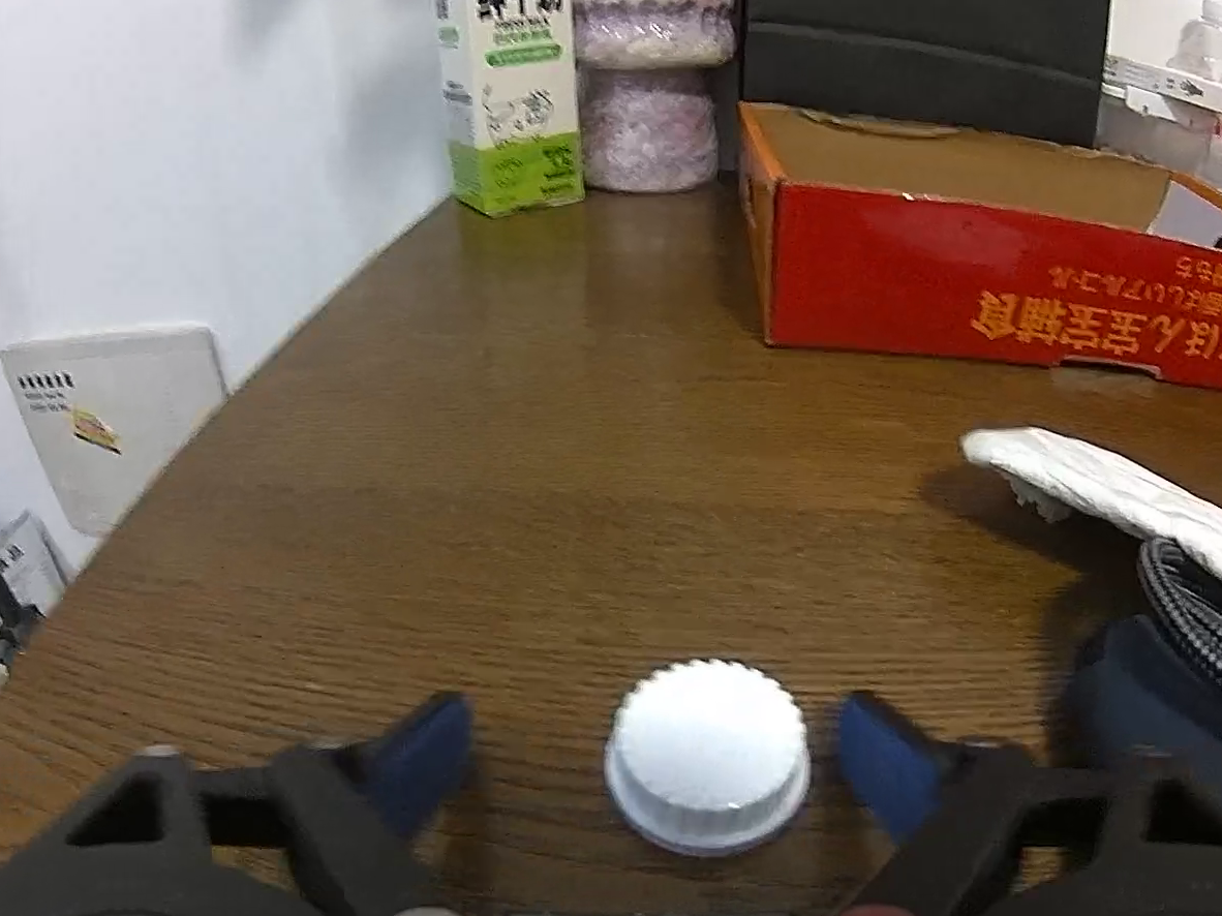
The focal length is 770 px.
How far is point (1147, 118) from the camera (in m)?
0.423
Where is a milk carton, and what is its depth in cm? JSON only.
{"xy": [510, 48], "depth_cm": 41.2}
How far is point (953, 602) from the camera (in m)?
0.196
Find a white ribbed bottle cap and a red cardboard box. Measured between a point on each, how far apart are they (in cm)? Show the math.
White ribbed bottle cap: at (706, 771), depth ≈ 14.0 cm
Red cardboard box: at (1042, 291), depth ≈ 28.0 cm
Gap across the image ≈ 20.5 cm
Depth gap = 28.0 - 14.0 = 14.0 cm
Distance = √(gap across the image² + depth gap²) = √(20.5² + 14.0²) = 24.8 cm
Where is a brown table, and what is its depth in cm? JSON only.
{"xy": [474, 446], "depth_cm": 25.7}
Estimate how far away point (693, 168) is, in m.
0.506
